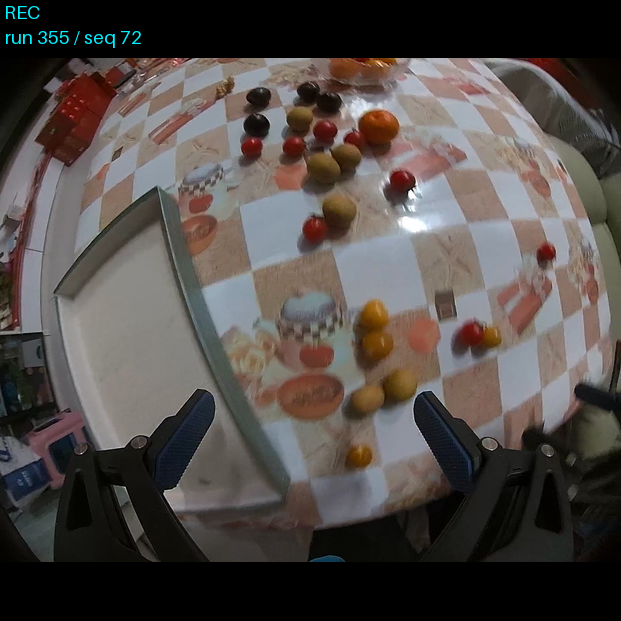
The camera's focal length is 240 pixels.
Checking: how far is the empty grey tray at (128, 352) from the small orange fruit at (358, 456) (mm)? 238 millimeters
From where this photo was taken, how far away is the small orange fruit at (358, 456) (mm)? 170 millimeters
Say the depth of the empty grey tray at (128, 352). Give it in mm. 189 millimeters
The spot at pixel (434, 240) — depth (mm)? 178 millimeters
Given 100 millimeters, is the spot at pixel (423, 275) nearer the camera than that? no
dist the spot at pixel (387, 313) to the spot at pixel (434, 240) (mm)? 81 millimeters
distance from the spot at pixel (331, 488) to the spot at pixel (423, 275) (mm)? 204 millimeters
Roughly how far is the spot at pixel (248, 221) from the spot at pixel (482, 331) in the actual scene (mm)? 217 millimeters
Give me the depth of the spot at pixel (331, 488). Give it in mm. 181 millimeters
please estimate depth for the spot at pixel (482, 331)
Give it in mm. 161 millimeters
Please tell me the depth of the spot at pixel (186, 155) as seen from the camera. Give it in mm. 190 millimeters
